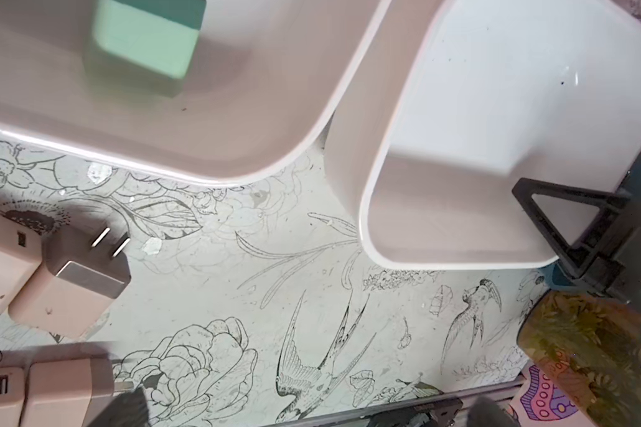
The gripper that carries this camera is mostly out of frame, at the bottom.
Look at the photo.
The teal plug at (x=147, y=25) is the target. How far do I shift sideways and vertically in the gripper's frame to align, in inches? 2.6 inches left and 2.5 inches up
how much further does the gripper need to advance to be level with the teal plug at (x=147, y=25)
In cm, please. approx. 11.9 centimeters
